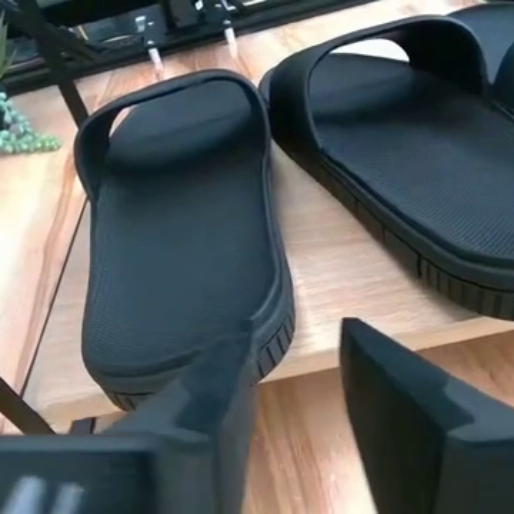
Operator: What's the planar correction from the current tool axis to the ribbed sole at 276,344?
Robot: 0.5 cm left; 2.6 cm down
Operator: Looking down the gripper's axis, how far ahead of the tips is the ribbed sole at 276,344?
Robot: 3.9 cm
